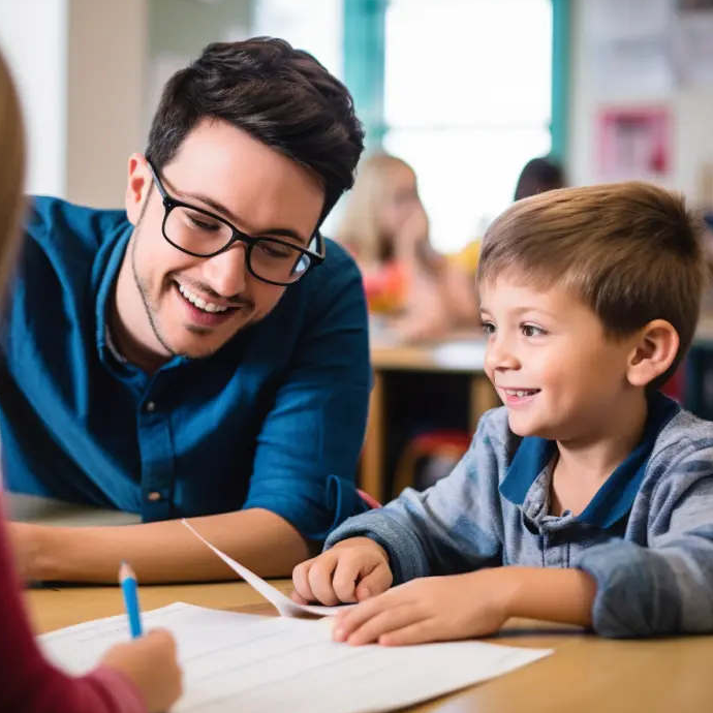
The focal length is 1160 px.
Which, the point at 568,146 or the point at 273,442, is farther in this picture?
the point at 568,146

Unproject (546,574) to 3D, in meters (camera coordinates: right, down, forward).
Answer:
(0.14, 0.17, 0.88)

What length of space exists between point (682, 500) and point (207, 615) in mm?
411

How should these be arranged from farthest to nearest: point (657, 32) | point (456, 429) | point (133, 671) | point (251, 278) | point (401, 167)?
point (657, 32)
point (401, 167)
point (456, 429)
point (251, 278)
point (133, 671)

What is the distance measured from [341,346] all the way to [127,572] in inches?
26.2

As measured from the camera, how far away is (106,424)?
53.6 inches

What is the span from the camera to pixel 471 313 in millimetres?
4487

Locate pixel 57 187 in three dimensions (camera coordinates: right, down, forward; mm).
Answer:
(-653, -369, 2527)

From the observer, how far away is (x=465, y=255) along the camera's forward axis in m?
4.66

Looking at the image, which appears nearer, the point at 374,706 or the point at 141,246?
the point at 374,706

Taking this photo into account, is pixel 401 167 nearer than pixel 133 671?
No

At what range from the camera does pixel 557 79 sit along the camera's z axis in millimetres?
6717

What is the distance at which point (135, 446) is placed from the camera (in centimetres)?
137

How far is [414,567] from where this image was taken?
1.08 meters

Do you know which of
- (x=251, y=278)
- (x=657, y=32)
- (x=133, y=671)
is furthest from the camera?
(x=657, y=32)

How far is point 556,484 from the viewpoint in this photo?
3.75 feet

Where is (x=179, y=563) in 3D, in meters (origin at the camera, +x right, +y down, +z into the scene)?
(-0.16, 0.19, 1.07)

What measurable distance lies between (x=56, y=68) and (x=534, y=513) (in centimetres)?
178

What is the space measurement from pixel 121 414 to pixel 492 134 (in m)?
5.72

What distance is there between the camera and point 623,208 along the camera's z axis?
113cm

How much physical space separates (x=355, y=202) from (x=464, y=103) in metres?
2.38

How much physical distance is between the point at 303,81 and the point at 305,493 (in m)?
0.44

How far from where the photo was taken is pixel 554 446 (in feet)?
3.77
